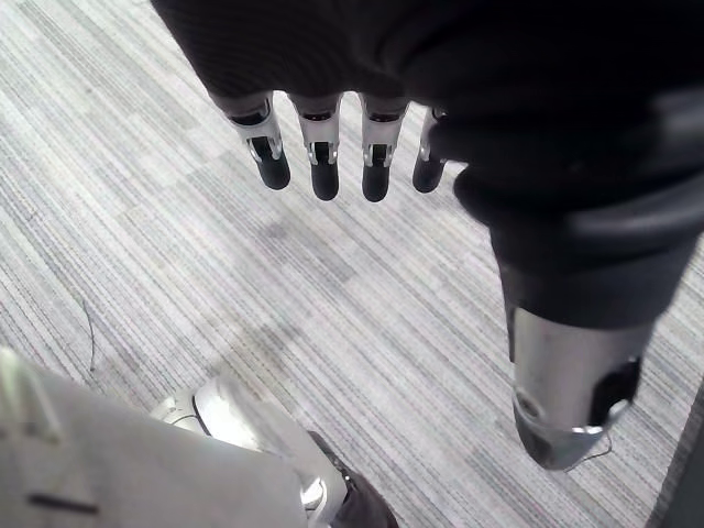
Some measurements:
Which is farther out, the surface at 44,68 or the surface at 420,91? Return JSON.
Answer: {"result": "surface at 44,68"}
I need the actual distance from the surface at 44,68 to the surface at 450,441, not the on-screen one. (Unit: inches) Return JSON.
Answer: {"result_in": 38.6}
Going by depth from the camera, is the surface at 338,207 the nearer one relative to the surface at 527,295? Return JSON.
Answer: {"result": false}
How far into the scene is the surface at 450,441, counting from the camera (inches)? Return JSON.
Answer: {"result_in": 18.3}
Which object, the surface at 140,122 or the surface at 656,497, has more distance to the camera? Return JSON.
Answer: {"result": "surface at 140,122"}
